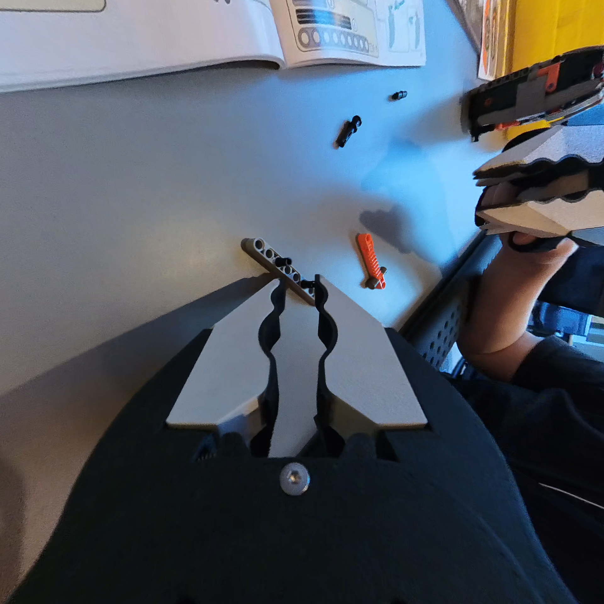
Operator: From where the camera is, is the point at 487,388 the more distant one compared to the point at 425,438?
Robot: Yes
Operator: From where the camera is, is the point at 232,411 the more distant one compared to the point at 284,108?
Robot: No
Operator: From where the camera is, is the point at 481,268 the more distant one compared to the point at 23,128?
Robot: Yes
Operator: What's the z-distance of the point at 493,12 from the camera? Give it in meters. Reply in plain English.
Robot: 0.322 m, roughly.
